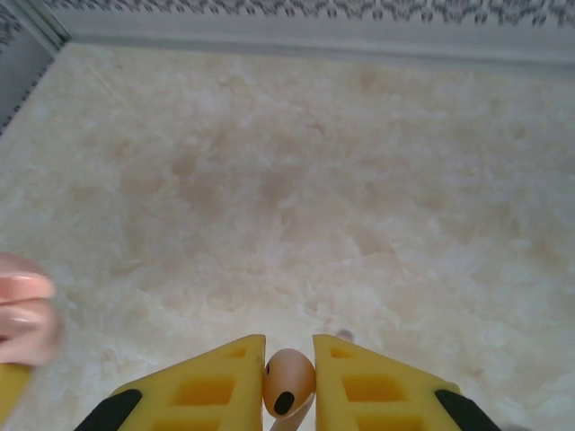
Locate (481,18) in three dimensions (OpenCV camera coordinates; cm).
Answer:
(22.6, -23.5, 40.9)

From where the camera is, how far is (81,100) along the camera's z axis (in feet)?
1.843

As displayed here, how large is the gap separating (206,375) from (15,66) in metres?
0.793

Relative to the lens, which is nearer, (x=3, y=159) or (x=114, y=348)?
(x=114, y=348)

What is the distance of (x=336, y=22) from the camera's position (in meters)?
0.474

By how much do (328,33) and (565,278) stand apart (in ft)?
1.343

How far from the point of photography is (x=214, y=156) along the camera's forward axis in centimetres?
45.9

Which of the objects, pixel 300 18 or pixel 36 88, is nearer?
pixel 300 18

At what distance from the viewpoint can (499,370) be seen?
0.300 metres

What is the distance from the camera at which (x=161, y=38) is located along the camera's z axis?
0.591 m

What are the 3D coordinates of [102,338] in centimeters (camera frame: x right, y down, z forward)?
(-20.4, 13.2, 38.6)

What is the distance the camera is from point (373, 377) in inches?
2.78

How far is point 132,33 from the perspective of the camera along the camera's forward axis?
0.610 meters

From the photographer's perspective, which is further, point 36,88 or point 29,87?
point 29,87

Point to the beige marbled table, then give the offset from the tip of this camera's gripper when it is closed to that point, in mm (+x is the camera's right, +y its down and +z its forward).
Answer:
[296, 180], offset (10, -82, 325)

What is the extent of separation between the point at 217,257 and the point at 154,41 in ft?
1.376

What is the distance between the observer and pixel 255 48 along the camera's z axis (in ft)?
1.747
